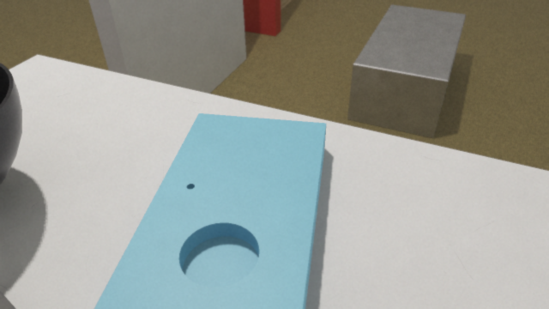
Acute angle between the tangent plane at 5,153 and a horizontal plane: 71°
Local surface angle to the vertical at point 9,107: 2°
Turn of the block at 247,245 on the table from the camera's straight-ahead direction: 10°
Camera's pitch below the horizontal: 39°
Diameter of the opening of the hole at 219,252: 4.7cm
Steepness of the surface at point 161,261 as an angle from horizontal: 0°
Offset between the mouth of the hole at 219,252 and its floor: 1.3cm
